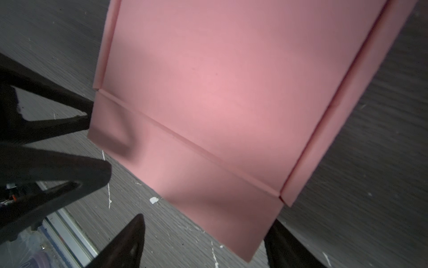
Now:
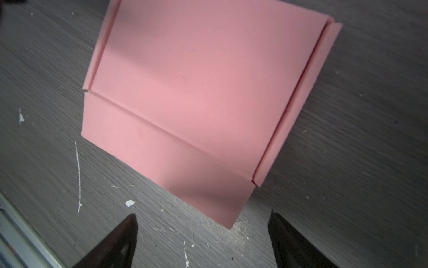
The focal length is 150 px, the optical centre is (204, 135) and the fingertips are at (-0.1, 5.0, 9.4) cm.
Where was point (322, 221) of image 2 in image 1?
[395, 227]
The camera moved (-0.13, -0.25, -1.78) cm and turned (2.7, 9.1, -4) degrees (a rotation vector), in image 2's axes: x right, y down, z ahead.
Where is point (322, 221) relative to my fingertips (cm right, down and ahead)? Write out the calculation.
In image 1: (395, 227)
Lens distortion: small
With the camera's turn undone = (395, 227) rotated by (-2.7, -9.1, 4) degrees = (341, 232)
Parallax in x = 341 - 322 = 19 px
Pixels from centre = 341 - 204 = 137 px
Depth = (focal length * move right - pixels from centre * move ahead) / parallax = (150 * (-0.13) - 137 * (-1.78)) / 19 = (-19.5 - (-243.86)) / 19 = 224.36 / 19 = 11.8 cm
Right of the camera ~ 9.4 cm
Down from the camera ~ 6.4 cm
Offset = (right, down, depth) - fingertips = (9.4, 6.4, 11.8) - (-0.1, 5.0, 9.4) = (9.5, 1.4, 2.4) cm
Would the fingertips close on that exact spot? no
